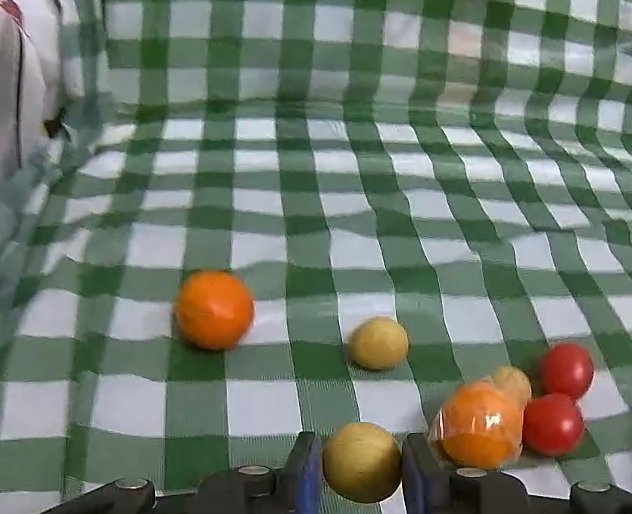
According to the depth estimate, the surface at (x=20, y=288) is 29.5 cm from the camera.
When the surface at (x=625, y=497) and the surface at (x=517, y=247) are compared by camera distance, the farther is the surface at (x=517, y=247).
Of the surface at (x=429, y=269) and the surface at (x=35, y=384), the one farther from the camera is the surface at (x=429, y=269).
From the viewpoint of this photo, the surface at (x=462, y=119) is 52.6 cm away.
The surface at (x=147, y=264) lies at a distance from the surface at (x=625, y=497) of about 28.9 cm.
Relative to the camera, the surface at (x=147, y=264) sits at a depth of 32.2 cm.
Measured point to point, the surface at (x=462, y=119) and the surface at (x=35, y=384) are 44.1 cm apart.
